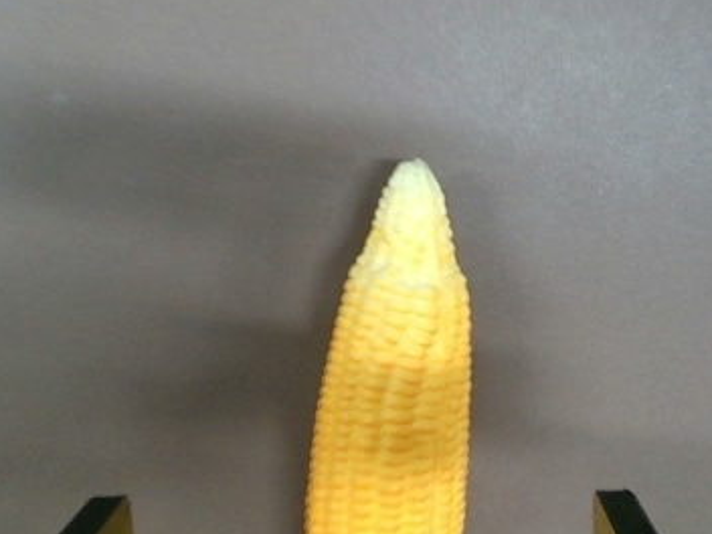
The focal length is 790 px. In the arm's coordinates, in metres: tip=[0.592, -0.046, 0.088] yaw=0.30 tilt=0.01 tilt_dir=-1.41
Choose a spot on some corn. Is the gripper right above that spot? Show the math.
Corn: pixel (387, 462)
Going straight down, the gripper lands at: (374, 429)
Gap right in the picture ~ 0.004 m
Gap up in the picture ~ -0.008 m
Picture right, in the arm's axes = (cos(yaw), sin(yaw)) = (cos(0.30), sin(0.30)) = (0.955, 0.296)
Picture up, in the arm's axes = (-sin(yaw), cos(yaw)) = (-0.296, 0.955)
Move = gap right * picture right + gap up * picture up = 0.004 * (0.955, 0.296) + (-0.008) * (-0.296, 0.955) = (0.006, -0.006) m
New position = tip + move = (0.592, -0.046) + (0.006, -0.006) = (0.598, -0.052) m
Length of the move = sqrt(0.006**2 + (-0.006)**2) = 0.008 m
Lined up (within 0.02 m)? 0.008 < 0.02, so yes
